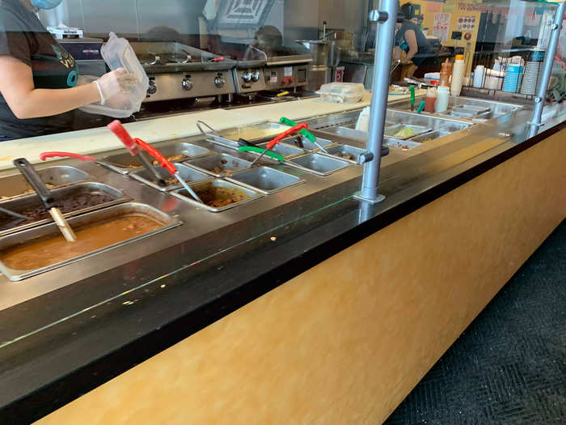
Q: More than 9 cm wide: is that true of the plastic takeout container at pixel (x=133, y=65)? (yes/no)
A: Yes
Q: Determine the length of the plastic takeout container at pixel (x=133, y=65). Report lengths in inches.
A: Roughly 9.6 in
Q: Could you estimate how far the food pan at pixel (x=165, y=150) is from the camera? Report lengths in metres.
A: Roughly 1.688 m
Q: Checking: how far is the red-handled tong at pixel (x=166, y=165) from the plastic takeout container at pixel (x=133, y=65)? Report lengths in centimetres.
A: Roughly 57.8 cm
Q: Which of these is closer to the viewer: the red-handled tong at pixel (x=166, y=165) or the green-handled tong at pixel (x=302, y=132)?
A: The red-handled tong
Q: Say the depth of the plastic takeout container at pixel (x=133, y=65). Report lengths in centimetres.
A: Roughly 183.6 cm
